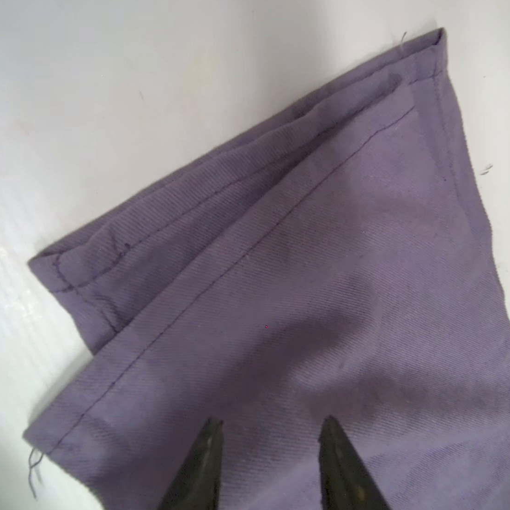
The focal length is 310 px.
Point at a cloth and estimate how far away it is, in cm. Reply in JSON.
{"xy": [285, 291], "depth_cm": 15.1}
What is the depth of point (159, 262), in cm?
13.2
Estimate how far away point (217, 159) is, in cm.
13.1
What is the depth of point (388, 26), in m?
0.16
